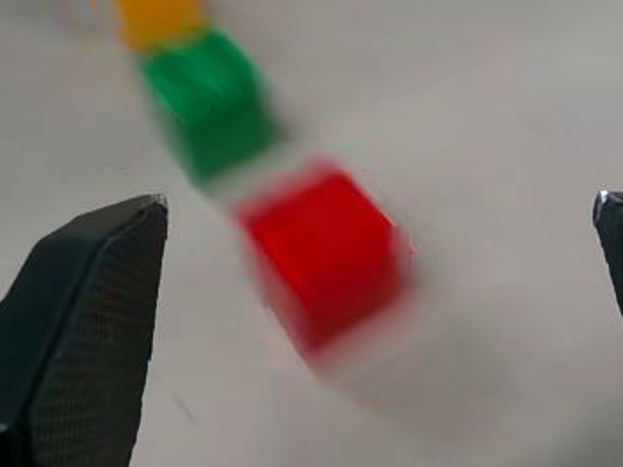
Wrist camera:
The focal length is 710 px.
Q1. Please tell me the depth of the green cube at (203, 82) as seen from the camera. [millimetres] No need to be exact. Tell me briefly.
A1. The z-distance from the camera to the green cube at (203, 82) is 205 millimetres.

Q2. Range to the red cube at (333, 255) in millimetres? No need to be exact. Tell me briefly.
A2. Relative to the camera, the red cube at (333, 255) sits at a depth of 157 millimetres.

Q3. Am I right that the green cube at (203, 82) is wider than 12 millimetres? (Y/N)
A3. Y.

